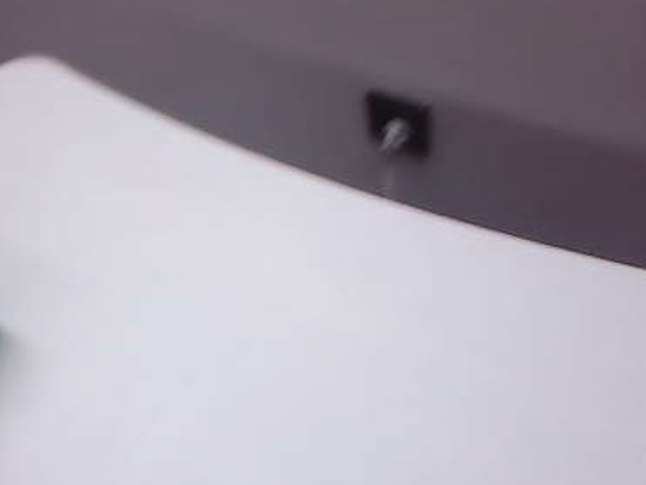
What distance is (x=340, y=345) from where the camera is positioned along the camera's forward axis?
494 mm

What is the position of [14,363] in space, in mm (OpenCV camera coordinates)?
(-202, 79, 511)

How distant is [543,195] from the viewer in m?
1.01

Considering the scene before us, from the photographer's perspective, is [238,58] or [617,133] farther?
[238,58]

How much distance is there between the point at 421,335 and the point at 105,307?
211 millimetres

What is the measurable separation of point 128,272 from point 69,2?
29.52 inches

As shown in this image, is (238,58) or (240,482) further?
(238,58)

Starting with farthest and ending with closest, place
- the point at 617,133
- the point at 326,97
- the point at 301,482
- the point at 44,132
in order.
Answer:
the point at 326,97 > the point at 617,133 > the point at 44,132 > the point at 301,482

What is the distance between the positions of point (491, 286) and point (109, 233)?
270mm

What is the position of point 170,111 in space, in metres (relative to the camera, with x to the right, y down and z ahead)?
(-0.243, -0.209, 1.259)

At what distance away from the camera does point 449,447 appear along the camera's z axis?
0.45 metres

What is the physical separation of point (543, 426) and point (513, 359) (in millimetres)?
43

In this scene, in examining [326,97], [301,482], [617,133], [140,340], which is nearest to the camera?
[301,482]

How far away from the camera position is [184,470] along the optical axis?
0.46 meters

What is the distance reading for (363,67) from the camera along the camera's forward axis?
0.97 m

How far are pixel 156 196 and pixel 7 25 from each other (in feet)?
2.89

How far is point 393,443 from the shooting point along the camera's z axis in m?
0.45

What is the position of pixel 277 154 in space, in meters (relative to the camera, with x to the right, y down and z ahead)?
(-0.070, -0.134, 1.218)

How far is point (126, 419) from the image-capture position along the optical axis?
47.9 centimetres

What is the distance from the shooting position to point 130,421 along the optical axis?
1.567 feet

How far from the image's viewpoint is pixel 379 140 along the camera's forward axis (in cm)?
107.9

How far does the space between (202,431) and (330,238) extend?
15.8 centimetres
